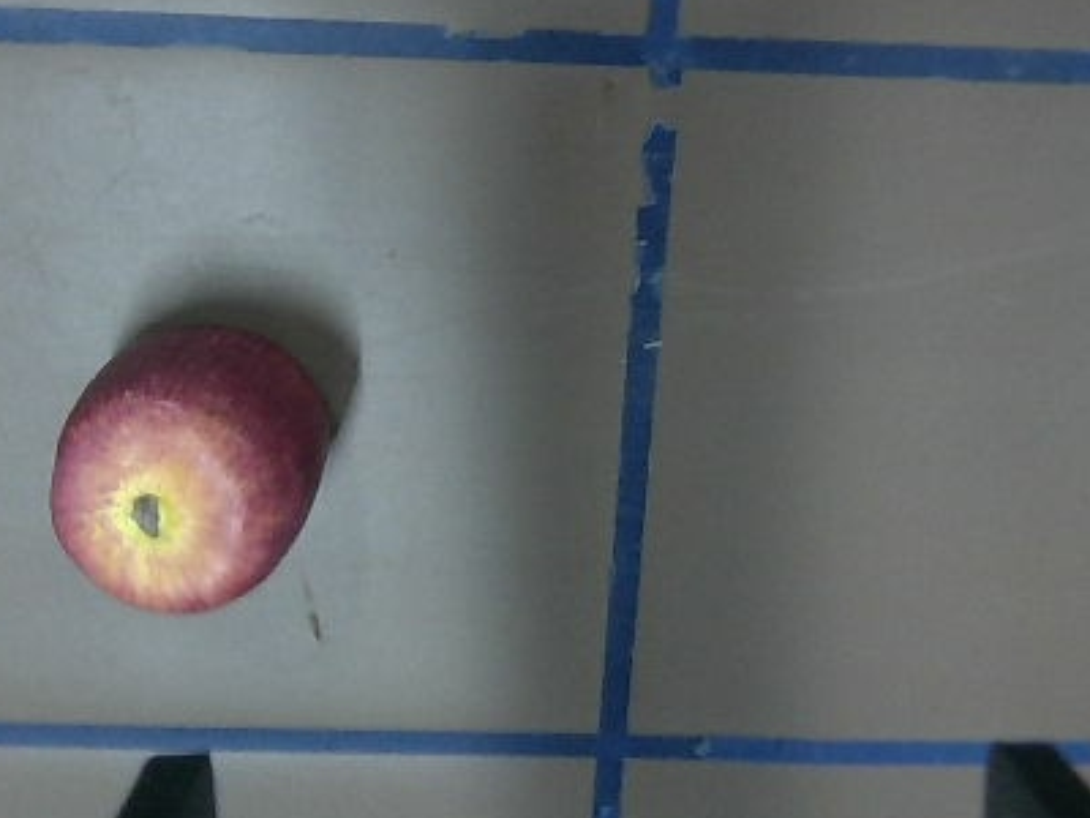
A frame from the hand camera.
depth at the red apple at x=189, y=464	0.335m
the red apple at x=189, y=464 span across	0.068m
